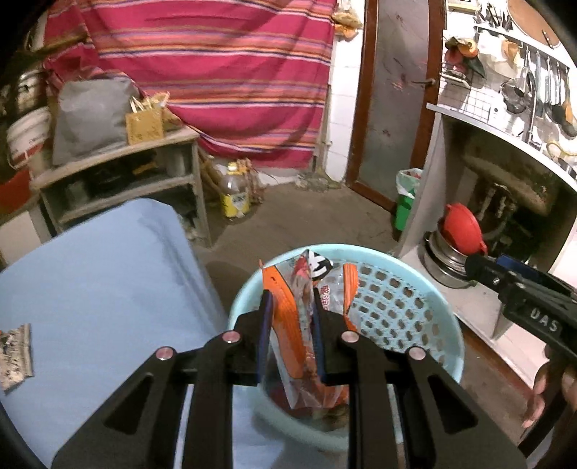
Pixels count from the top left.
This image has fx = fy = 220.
<question>Camera-to-spot at pixel (x=319, y=242) range (metres)?</question>
<answer>about 1.16 m</answer>
<question>Give an estimate of the distance between the spot at pixel (x=409, y=143) and the spot at pixel (x=148, y=228). (Unit: metres)</question>
<answer>about 1.45 m</answer>
<question>Please determine whether the spot at pixel (x=421, y=145) is closer to the camera than the spot at pixel (x=305, y=321). Return a boolean.</question>
<answer>false</answer>
<question>depth from camera for the spot at pixel (x=245, y=302)
(Unit: metres)</question>
<answer>about 0.21 m</answer>
<question>the depth at the spot at pixel (x=158, y=87) (metres)?</question>
<answer>about 0.80 m</answer>
<question>Camera-to-spot at pixel (x=409, y=143) range (metres)?</question>
<answer>about 1.19 m</answer>
<question>Judging from the image, how far is the spot at pixel (x=158, y=87) from the spot at pixel (x=245, y=302) (metres)?</question>
<answer>about 1.21 m</answer>
